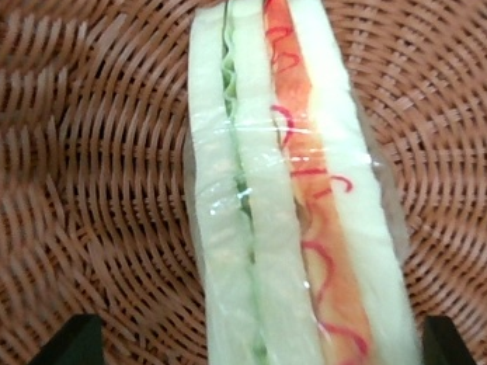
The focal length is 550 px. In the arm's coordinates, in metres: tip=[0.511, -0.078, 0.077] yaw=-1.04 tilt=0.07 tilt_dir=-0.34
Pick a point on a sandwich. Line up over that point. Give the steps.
Sandwich: at (282, 243)
Going straight down, the gripper lands at: (266, 324)
Error right in the picture ≈ 0.005 m
Error up in the picture ≈ 0.032 m
Picture right, in the arm's axes = (cos(yaw), sin(yaw)) = (cos(-1.04), sin(-1.04)) = (0.506, -0.862)
Picture up, in the arm's axes = (-sin(yaw), cos(yaw)) = (0.862, 0.506)
Move = error right × picture right + error up × picture up = 0.005 × (0.506, -0.862) + 0.032 × (0.862, 0.506) = (0.030, 0.012) m
New position = tip + move = (0.511, -0.078) + (0.030, 0.012) = (0.541, -0.066) m
Distance to move = √(0.030² + 0.012²) = 0.032 m
Lined up to begin with (within 0.02 m)? 0.032 ≥ 0.02, so no
